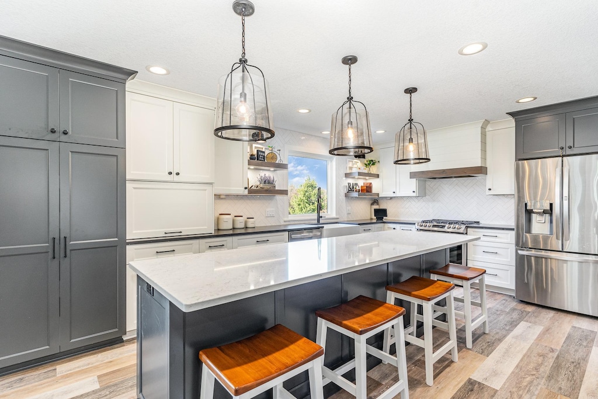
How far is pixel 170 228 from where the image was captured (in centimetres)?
304

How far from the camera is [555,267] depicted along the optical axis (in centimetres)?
350

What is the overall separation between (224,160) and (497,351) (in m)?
3.32

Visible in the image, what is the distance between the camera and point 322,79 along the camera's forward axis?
111 inches

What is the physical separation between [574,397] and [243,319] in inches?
87.8

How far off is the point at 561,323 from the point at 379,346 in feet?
7.39

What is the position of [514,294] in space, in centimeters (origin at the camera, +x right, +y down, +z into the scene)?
(286, 126, 396)

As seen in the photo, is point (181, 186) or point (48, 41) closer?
point (48, 41)

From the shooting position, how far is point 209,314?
4.66ft

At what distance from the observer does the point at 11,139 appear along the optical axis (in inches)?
86.0

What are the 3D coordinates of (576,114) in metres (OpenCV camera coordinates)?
(3.16, -0.97, 3.40)

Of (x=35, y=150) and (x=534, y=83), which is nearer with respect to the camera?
(x=35, y=150)

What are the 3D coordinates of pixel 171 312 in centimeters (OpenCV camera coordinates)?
(-56, 50, 131)

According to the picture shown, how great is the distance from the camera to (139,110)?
9.32ft

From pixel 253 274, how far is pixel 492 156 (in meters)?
4.29

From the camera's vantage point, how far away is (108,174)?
8.52 feet

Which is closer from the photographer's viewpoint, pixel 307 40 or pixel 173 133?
pixel 307 40

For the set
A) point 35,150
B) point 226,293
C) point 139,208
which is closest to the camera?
point 226,293

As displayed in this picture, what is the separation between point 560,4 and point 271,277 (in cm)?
226

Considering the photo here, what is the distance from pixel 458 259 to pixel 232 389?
13.9ft

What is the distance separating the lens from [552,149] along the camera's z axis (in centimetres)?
357

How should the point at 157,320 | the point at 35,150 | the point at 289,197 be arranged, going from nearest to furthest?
1. the point at 157,320
2. the point at 35,150
3. the point at 289,197

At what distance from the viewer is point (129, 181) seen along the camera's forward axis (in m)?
2.79
